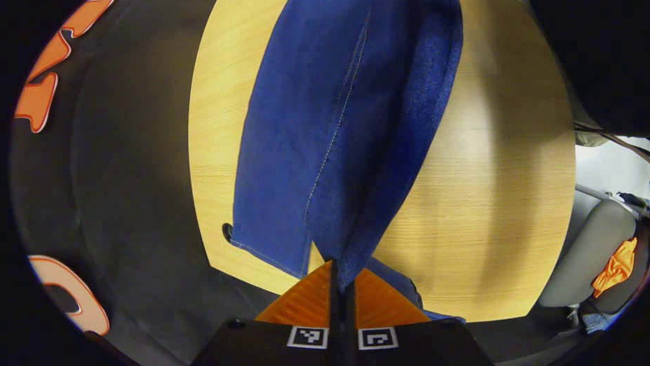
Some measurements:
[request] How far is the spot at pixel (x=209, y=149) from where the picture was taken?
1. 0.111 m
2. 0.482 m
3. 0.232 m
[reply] 2
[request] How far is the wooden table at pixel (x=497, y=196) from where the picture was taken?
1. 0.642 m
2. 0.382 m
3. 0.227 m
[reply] 3
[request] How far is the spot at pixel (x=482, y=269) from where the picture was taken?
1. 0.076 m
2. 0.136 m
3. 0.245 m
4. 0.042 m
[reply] 3
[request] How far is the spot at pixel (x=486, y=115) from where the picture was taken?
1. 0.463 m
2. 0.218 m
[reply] 2
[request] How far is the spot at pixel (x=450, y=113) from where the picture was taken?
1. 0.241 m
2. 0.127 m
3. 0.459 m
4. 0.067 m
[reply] 1
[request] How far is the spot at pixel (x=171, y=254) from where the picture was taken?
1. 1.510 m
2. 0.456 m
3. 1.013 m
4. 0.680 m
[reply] 2
